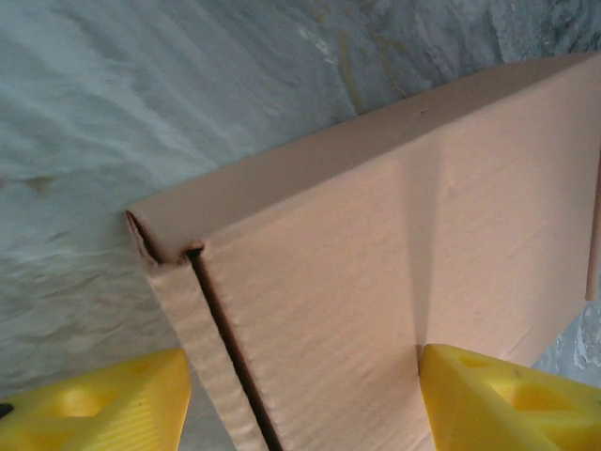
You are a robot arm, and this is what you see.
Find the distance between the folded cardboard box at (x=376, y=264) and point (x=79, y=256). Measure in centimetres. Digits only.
6.7
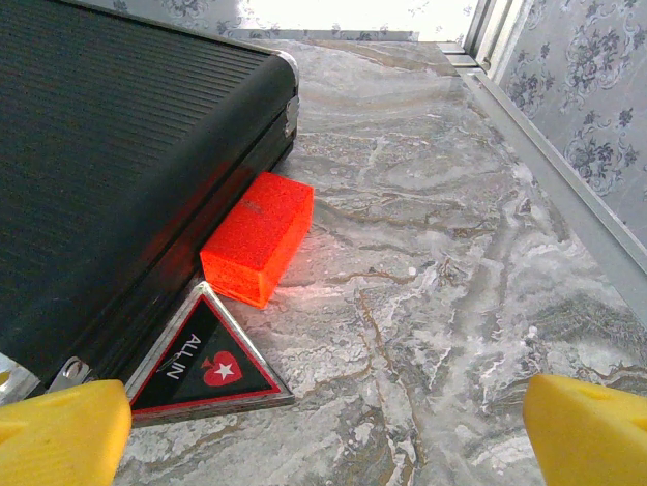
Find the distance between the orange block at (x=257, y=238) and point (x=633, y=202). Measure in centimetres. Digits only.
29.2
